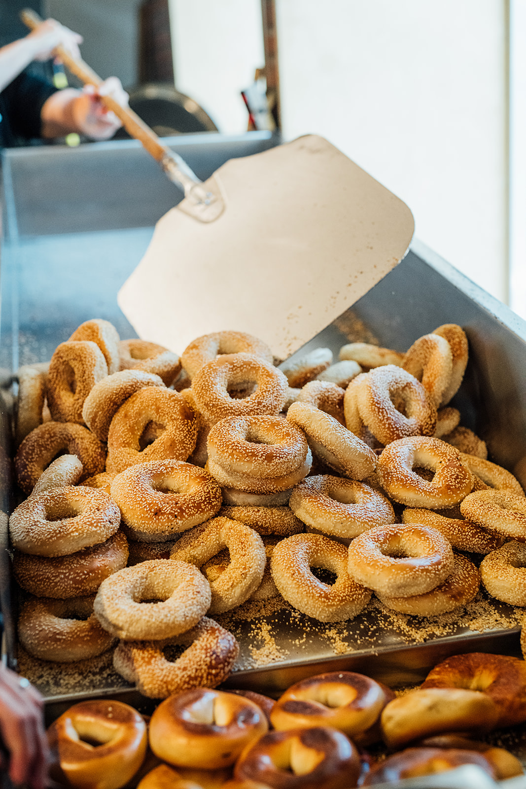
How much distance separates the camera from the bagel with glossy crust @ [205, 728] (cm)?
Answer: Around 67.4 centimeters
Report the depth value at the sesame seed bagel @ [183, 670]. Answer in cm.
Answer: Around 74.7 centimeters
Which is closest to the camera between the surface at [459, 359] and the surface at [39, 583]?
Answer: The surface at [39, 583]
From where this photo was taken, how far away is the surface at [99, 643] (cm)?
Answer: Around 79.1 centimeters
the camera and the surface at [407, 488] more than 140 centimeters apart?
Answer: No
